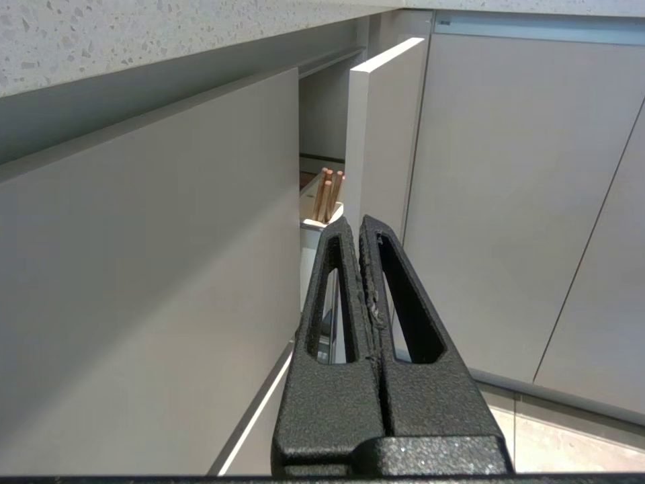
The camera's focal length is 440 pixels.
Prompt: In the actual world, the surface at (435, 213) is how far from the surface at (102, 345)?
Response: 26.3in

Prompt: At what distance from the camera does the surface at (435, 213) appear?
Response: 32.2in

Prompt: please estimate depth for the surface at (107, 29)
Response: 6.8in

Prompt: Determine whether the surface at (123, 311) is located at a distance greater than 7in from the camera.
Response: yes

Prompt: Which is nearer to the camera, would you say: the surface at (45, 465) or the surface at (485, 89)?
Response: the surface at (45, 465)

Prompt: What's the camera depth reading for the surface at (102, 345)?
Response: 9.9in

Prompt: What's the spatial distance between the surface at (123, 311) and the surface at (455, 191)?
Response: 25.4in

